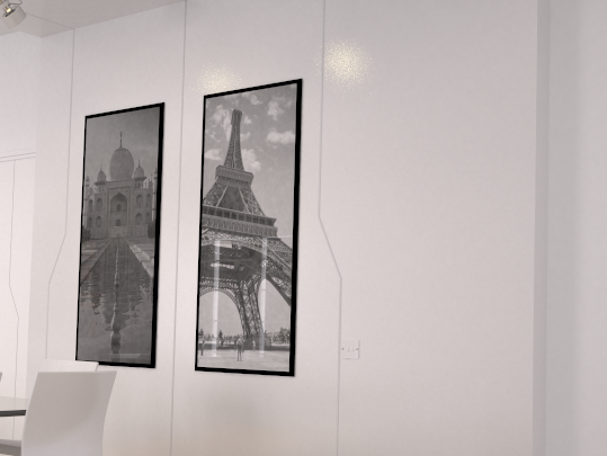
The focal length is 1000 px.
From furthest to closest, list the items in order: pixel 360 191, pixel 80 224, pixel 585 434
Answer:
pixel 80 224 → pixel 360 191 → pixel 585 434

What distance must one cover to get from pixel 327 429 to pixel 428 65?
6.92 ft

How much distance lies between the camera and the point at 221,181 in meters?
6.31

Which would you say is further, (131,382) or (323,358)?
(131,382)

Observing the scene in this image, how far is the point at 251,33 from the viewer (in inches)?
249

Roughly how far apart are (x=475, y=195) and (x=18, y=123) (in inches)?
163

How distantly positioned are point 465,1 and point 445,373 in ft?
6.50

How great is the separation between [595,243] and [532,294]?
399mm

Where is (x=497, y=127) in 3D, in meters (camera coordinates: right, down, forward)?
(1.00, -0.52, 5.26)

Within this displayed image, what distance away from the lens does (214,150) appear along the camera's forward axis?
6.37 meters

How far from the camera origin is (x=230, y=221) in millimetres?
6237

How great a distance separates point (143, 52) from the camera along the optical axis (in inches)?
271

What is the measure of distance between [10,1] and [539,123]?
3.69 m

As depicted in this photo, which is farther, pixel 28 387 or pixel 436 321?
pixel 28 387

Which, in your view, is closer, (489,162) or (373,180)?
(489,162)

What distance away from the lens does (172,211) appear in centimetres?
656

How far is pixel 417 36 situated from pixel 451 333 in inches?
64.9

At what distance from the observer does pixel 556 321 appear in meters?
5.13

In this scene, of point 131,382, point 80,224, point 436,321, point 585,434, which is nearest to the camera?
point 585,434

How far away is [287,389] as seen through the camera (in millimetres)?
5864

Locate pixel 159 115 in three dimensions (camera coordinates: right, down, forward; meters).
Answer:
(-0.97, -0.76, 6.72)

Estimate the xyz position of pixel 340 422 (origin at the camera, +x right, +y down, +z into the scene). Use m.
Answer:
(0.21, 1.10, 5.62)

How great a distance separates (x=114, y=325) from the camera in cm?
676
